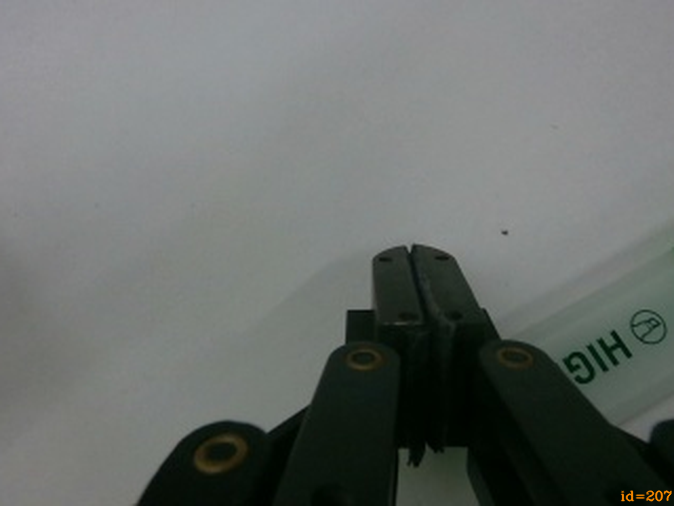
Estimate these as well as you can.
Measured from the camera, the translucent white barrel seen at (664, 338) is 10.1 centimeters away.
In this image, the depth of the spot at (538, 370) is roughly 6.6 centimeters.
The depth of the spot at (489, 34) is 13.5 centimeters.
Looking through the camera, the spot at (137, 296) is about 12.7 centimeters away.
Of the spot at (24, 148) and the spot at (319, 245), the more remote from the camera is the spot at (24, 148).
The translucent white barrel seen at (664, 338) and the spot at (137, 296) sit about 13.3 centimeters from each other.
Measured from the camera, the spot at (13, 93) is 15.8 centimeters away.
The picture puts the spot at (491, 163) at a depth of 12.2 centimeters.
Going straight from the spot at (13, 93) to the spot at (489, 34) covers 15.4 centimeters.
